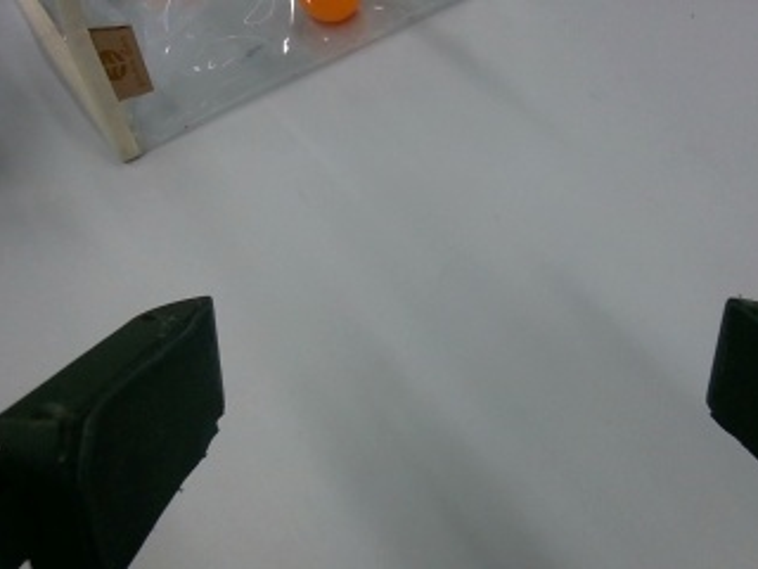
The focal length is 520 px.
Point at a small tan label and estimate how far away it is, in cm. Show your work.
Pixel: (117, 46)
Endpoints: (104, 66), (140, 53)
Span in the image = sqrt((140 - 104)**2 + (66 - 53)**2) = 38 px
Real span ~ 1.6 cm
Depth = focal length * real span / span in the image = 520 * 1.6 / 38 = 21.9 cm
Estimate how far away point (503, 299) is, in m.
0.213
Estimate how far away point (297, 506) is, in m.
0.176
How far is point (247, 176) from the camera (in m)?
0.247
